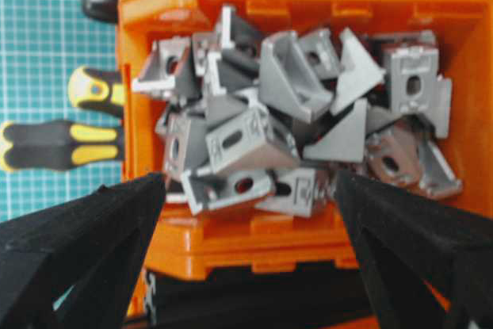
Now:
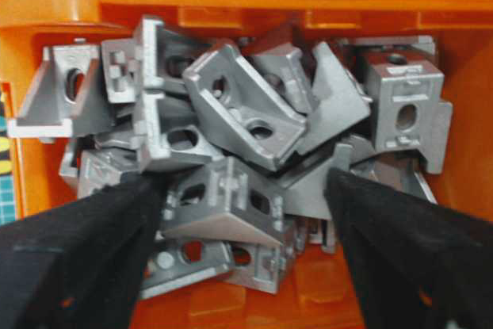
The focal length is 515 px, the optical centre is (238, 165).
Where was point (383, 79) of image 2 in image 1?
[392, 56]
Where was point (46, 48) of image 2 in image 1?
[154, 41]
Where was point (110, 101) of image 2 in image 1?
[197, 74]
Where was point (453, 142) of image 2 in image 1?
[456, 113]
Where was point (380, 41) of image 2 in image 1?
[392, 35]
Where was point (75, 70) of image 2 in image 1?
[173, 58]
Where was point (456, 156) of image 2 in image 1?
[459, 123]
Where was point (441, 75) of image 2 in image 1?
[436, 52]
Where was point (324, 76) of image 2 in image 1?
[348, 53]
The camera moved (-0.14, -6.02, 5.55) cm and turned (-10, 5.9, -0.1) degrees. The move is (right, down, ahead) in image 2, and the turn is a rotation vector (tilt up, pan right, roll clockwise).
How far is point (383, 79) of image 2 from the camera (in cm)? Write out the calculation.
Match in image 1: (392, 56)
Lens distortion: small
Corrected for the turn = (392, 56) rotated by (10, -5.9, 0.1) degrees = (343, -38)
Parallax in y = -38 − 79 = -117 px
Pixels from centre = -38 − 165 = -203 px
Depth = (focal length × move down − pixels from centre × move ahead) ÷ parallax = (515 × (-6.02) − (-203) × 5.55) ÷ (-117) = (-3100.3 − (-1126.65)) ÷ (-117) = -1973.65 ÷ (-117) = 16.9 cm
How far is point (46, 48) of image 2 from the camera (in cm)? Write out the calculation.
Match in image 1: (154, 41)
Lens distortion: small
Corrected for the turn = (154, 41) rotated by (10, -5.9, 0.1) degrees = (92, -64)
Parallax in y = -64 − 48 = -112 px
Pixels from centre = -64 − 165 = -229 px
Depth = (focal length × move down − pixels from centre × move ahead) ÷ parallax = (515 × (-6.02) − (-229) × 5.55) ÷ (-112) = (-3100.3 − (-1270.95)) ÷ (-112) = -1829.35 ÷ (-112) = 16.3 cm
